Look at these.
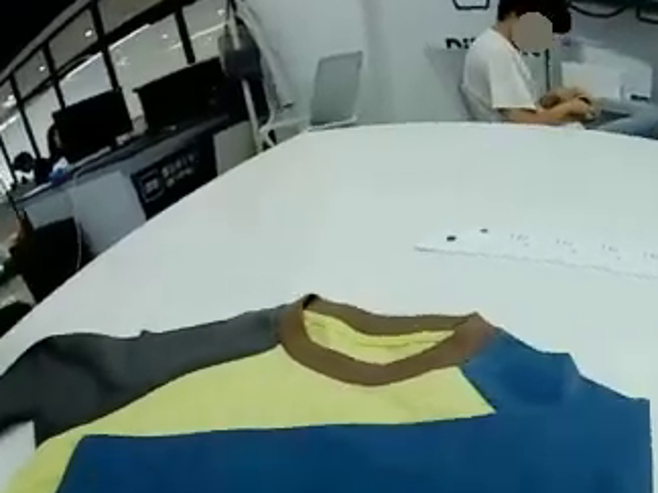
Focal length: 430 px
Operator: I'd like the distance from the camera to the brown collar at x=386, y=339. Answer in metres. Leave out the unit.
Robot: 0.25
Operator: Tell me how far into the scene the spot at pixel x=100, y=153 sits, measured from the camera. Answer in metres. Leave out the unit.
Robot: 2.42
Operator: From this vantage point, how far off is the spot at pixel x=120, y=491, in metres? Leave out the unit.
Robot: 0.18
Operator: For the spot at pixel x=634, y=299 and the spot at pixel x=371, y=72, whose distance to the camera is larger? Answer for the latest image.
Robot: spot at pixel x=371, y=72
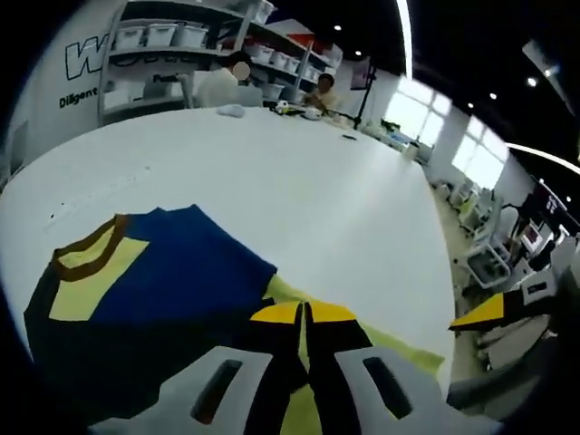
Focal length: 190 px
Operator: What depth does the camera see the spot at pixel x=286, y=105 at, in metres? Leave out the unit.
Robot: 1.06
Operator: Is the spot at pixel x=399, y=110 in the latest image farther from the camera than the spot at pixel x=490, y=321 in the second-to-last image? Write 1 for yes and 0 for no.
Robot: 1
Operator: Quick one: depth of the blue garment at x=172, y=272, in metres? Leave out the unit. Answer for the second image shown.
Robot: 0.16
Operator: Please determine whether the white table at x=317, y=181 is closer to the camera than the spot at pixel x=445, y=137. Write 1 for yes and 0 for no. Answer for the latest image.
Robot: 1
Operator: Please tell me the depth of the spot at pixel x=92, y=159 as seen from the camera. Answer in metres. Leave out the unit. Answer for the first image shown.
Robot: 2.29
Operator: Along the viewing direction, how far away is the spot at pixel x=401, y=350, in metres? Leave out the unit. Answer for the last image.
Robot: 0.15
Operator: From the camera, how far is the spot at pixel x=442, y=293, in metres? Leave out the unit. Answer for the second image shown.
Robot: 0.23
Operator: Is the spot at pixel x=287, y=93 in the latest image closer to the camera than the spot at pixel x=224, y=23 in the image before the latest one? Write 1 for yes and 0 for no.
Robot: 0
